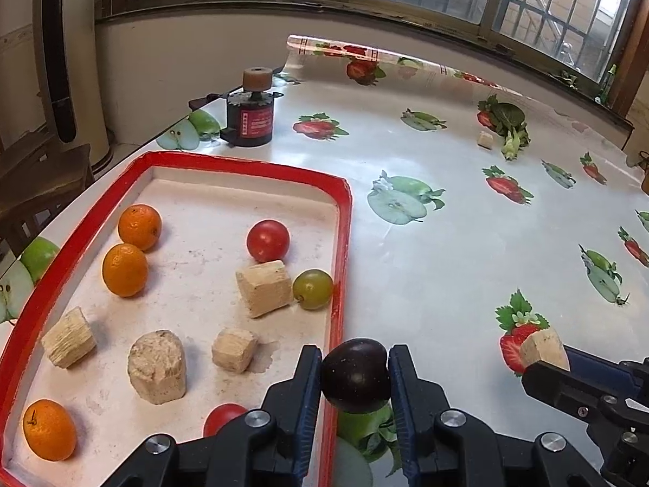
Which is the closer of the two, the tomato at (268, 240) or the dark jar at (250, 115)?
the tomato
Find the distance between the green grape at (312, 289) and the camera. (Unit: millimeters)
around 211 millimeters
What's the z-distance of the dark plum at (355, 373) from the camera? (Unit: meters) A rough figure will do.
around 0.11 meters
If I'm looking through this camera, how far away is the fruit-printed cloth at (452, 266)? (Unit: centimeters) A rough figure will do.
around 28 centimeters
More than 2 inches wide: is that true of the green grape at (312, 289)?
no
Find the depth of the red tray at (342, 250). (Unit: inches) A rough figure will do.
around 9 inches
